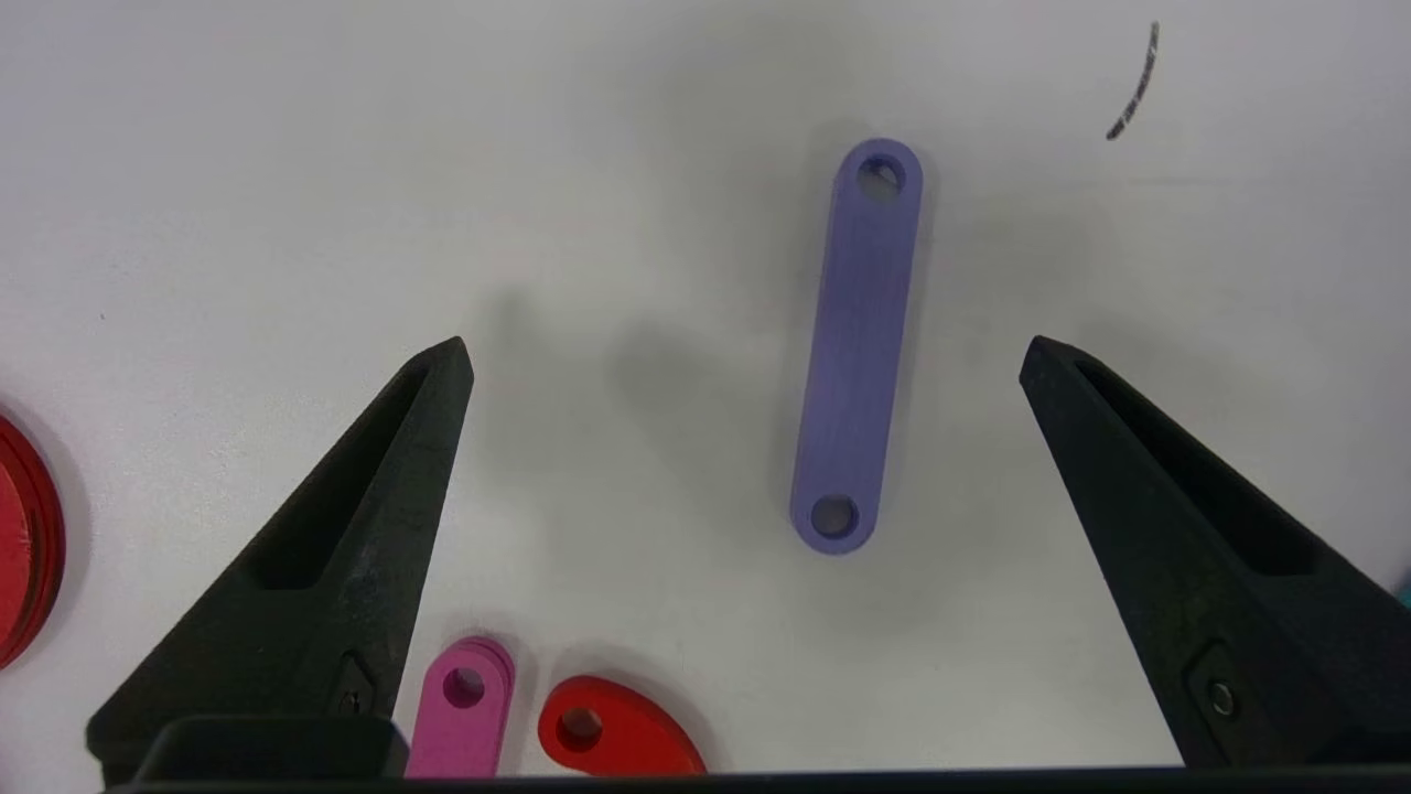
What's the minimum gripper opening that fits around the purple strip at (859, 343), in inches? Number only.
0.7

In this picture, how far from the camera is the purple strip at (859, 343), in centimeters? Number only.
14.8

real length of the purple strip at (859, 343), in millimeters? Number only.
87

